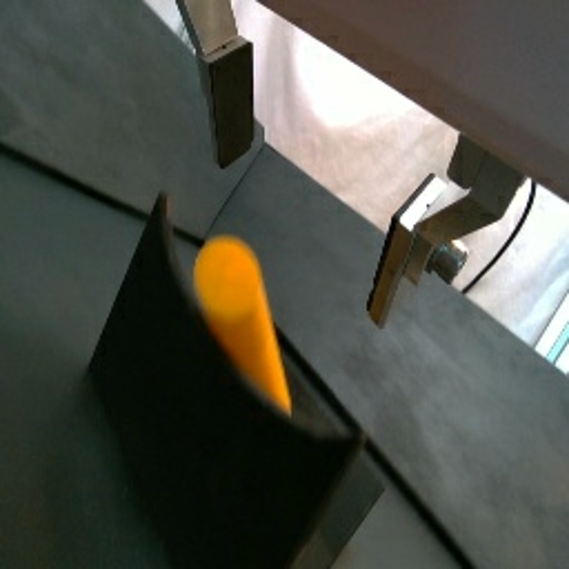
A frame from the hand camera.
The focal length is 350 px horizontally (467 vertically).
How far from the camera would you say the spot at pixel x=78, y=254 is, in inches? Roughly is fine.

Depth: 10 inches.

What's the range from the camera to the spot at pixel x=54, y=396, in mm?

That's 146 millimetres.

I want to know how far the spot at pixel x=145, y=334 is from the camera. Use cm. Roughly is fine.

About 15 centimetres.

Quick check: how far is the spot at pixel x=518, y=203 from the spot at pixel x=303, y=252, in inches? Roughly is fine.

I get 12 inches.

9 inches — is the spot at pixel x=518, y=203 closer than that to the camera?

no

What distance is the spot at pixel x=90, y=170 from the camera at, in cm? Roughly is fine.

About 34 centimetres.

